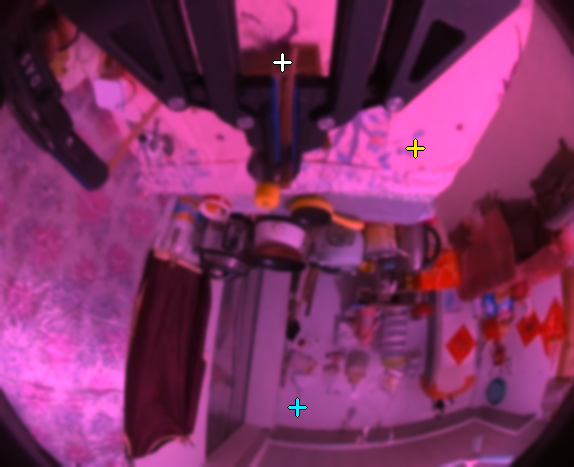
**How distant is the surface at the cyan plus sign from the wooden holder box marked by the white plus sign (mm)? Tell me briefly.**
Roughly 2702 millimetres.

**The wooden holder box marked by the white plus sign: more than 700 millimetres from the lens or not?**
No.

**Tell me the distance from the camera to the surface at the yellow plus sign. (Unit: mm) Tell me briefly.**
Maybe 466 millimetres.

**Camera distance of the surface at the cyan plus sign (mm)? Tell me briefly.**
It's about 1772 millimetres away.

